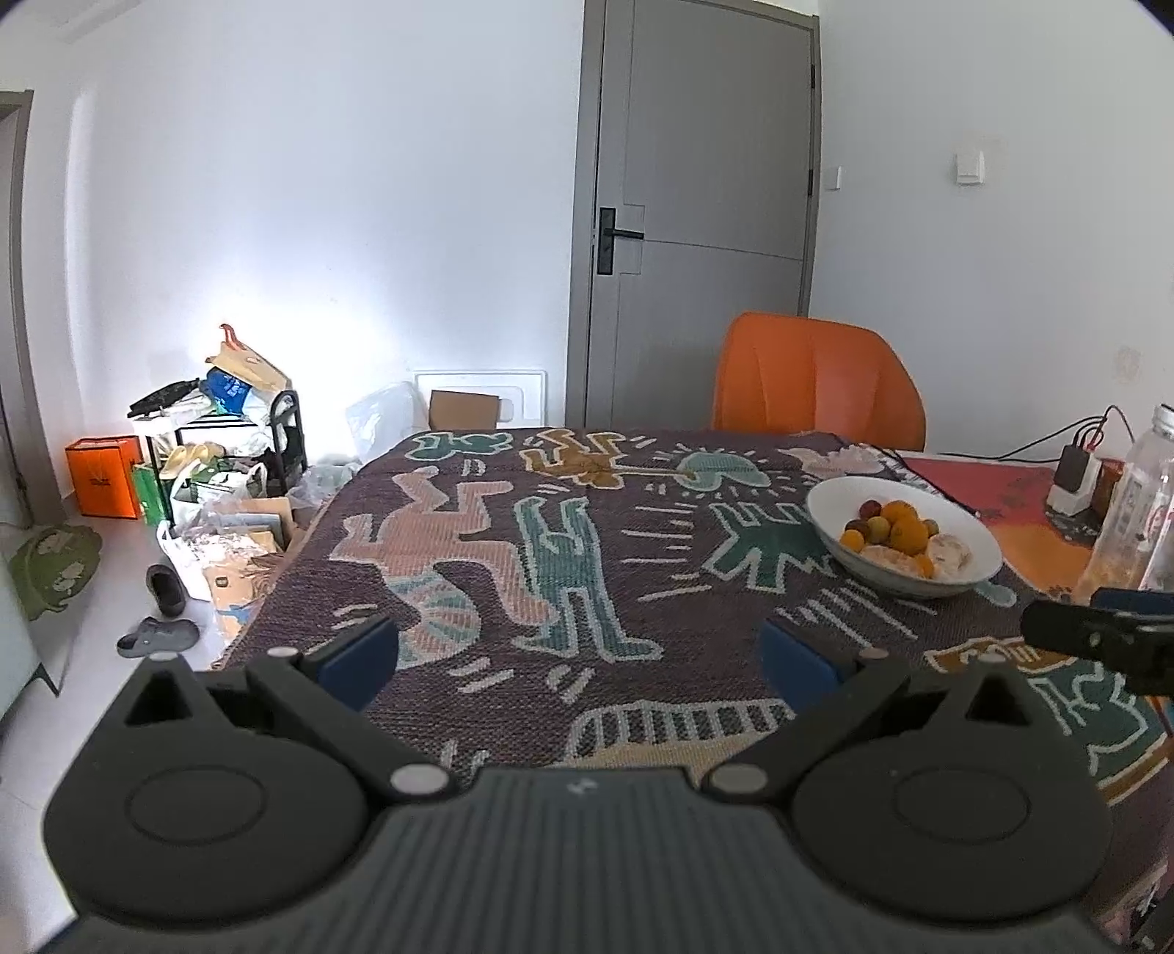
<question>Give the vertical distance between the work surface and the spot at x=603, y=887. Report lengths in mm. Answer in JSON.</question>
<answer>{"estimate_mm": 185}</answer>
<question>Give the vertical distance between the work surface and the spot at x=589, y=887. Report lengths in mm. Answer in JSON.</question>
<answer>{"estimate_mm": 185}</answer>
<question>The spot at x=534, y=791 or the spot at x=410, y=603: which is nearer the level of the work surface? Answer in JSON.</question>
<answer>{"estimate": "spot at x=410, y=603"}</answer>
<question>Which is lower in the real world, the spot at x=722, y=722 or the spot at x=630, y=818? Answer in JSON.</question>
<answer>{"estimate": "spot at x=722, y=722"}</answer>
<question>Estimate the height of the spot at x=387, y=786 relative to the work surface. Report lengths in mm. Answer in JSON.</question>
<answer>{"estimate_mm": 179}</answer>
